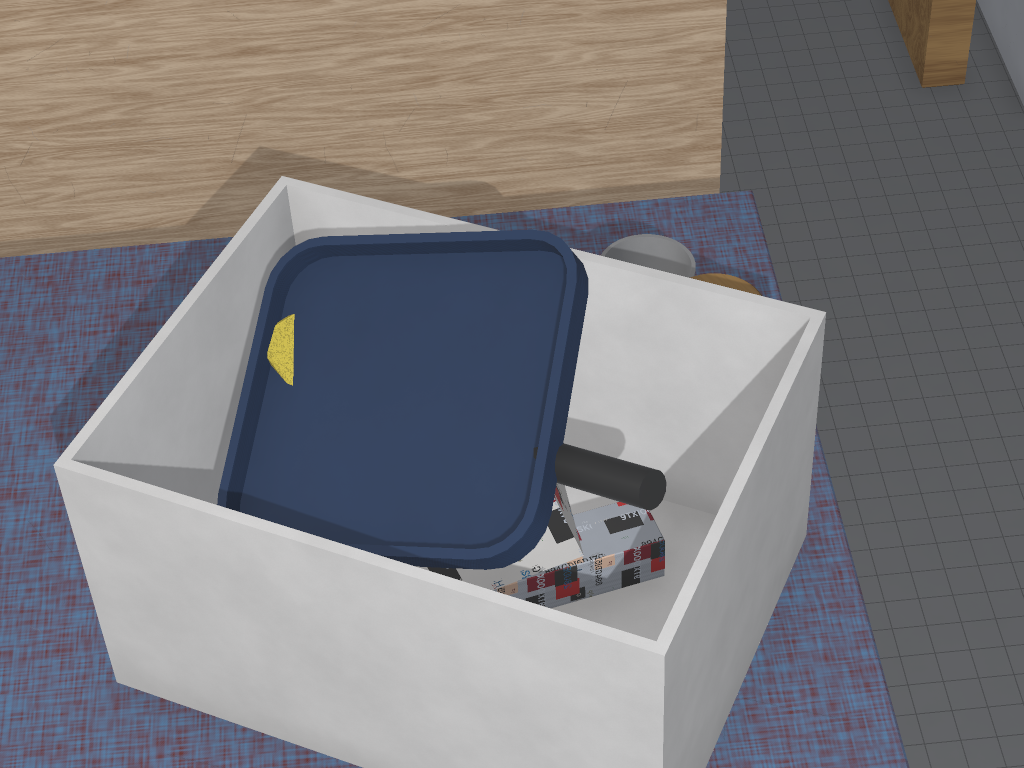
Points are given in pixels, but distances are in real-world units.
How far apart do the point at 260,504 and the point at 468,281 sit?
199mm

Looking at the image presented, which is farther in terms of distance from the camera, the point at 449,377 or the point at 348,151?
the point at 348,151

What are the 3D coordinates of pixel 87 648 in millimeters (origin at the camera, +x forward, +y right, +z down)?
(1439, -298, 185)

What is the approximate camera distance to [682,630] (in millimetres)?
1166

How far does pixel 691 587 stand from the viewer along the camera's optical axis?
1.172 metres

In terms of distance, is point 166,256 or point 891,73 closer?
point 166,256

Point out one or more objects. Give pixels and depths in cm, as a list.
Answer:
- tray (413,394): 132.3 cm

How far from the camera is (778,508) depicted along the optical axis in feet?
4.436

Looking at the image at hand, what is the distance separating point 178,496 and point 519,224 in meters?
0.583

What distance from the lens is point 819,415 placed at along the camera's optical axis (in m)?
2.837

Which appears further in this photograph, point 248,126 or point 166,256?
point 248,126

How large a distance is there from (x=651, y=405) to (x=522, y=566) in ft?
0.542

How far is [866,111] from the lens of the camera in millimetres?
3317

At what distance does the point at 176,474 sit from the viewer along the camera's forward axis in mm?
1403

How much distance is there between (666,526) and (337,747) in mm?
299

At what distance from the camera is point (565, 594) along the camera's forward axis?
1437 mm

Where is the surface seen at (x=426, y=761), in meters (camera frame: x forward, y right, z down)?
(1.320, -0.055, 0.243)

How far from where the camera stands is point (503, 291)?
132.6cm
